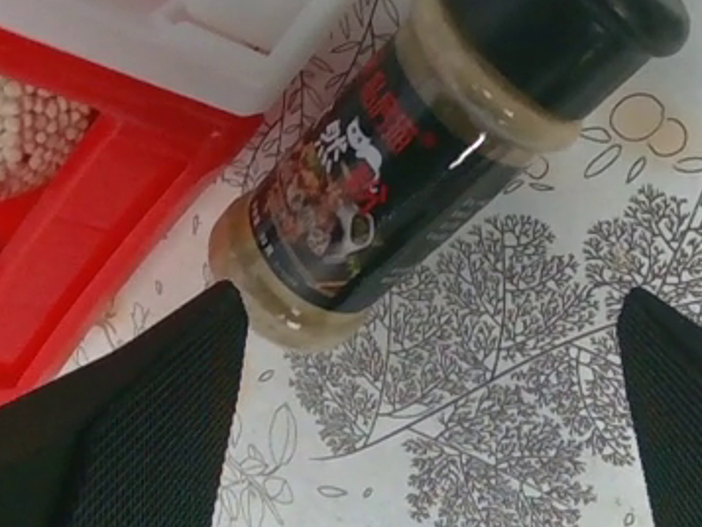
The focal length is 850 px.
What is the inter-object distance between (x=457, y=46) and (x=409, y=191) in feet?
0.093

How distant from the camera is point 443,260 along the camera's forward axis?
0.201 m

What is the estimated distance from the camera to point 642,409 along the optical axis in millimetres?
132

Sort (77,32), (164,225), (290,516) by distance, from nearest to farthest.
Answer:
(77,32) → (164,225) → (290,516)

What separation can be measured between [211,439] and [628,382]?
6.8 centimetres

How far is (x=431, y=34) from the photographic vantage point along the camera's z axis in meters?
0.142

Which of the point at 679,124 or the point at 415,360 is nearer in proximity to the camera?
the point at 679,124

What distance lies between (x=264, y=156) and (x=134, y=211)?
1.47 inches

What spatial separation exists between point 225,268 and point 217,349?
0.161 ft

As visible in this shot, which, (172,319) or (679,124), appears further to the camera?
(679,124)

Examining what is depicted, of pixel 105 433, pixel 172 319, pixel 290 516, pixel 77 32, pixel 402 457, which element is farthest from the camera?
pixel 290 516

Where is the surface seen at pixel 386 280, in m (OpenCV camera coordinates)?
(0.008, 0.003, 0.170)

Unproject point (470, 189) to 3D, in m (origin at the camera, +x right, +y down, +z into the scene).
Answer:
(0.022, -0.014, 0.153)

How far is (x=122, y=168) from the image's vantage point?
0.583ft

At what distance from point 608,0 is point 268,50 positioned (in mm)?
64

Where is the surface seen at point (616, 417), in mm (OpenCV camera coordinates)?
(62, 36, 194)

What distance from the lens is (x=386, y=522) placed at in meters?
0.238

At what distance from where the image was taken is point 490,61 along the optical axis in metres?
0.138

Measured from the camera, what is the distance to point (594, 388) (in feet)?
0.638

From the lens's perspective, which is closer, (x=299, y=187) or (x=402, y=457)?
(x=299, y=187)

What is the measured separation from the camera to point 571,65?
134mm

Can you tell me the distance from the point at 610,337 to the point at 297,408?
9.1 cm

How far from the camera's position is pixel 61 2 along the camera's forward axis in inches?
5.65
